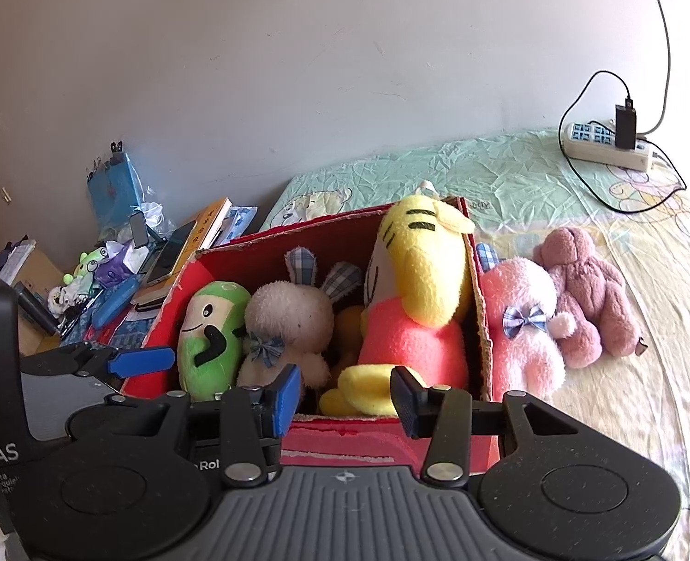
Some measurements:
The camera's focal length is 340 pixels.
### how far away is the mauve bear at x=585, y=293 from the camera in this shot
Give it in metres.
roughly 0.259 meters

### Find the real distance, not the image one, between the pink plush at x=526, y=330 and the power strip at x=609, y=147. Give it in metres.
roughly 0.406 meters

### distance from camera to the pink plush at x=526, y=330? Give it in metres.
roughly 0.252 meters

